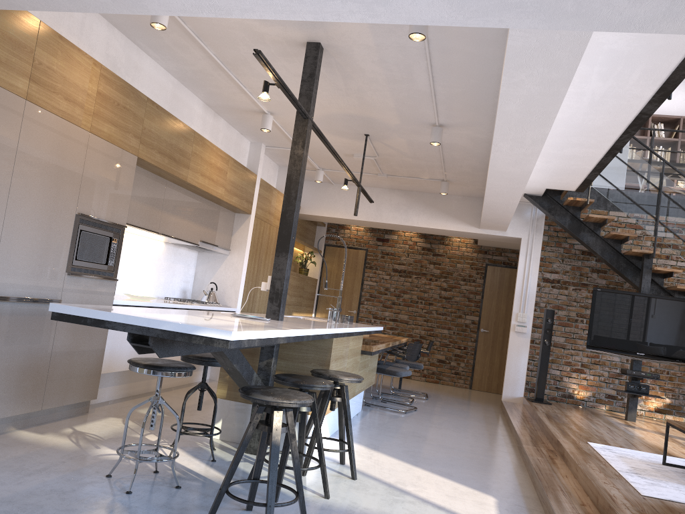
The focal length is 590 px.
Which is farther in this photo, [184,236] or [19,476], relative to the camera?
[184,236]

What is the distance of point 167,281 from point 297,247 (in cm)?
363

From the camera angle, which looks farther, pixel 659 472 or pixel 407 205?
pixel 407 205

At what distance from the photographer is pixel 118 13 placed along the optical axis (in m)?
2.73

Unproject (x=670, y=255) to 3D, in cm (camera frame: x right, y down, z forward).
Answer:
(434, -13, 785)

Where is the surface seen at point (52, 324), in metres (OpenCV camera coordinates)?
(-1.91, 0.39, 3.90)

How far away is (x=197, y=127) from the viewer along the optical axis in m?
5.81

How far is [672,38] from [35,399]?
4.48 m

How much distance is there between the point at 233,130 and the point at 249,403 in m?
3.51

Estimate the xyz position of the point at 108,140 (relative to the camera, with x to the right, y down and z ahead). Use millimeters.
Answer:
(-1673, -893, 4232)

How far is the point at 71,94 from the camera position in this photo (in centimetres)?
381

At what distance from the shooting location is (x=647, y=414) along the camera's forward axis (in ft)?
25.3

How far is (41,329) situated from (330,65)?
2766mm

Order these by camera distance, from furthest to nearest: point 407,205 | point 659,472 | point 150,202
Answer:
point 407,205 → point 150,202 → point 659,472

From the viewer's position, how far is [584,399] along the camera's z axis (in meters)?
7.89

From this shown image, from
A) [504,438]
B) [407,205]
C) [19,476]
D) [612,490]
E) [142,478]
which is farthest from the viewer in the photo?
[407,205]

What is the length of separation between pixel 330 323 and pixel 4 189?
2611 mm

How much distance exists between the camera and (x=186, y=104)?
5550mm

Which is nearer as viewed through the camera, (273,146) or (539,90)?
(539,90)

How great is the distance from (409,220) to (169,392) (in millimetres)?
4319

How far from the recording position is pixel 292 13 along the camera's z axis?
2.50 metres

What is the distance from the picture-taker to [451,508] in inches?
135

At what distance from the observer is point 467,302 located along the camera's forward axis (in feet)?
32.9
